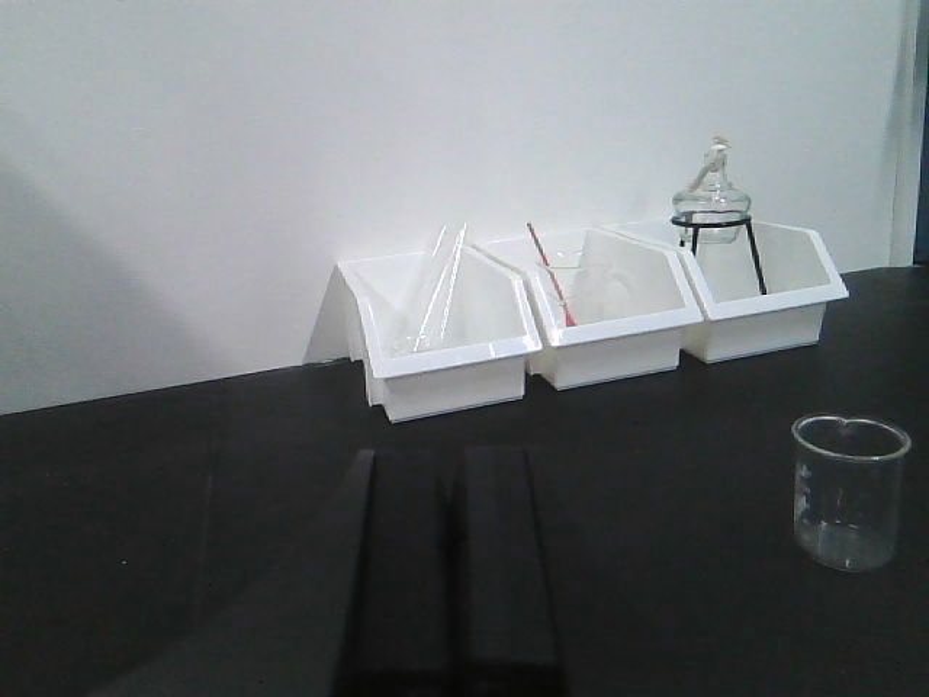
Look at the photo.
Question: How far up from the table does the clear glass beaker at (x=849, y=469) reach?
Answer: 2.8 inches.

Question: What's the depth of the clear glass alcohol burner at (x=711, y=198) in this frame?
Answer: 29.1 inches.

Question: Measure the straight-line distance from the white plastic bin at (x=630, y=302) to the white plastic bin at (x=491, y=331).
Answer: 6.3 inches.

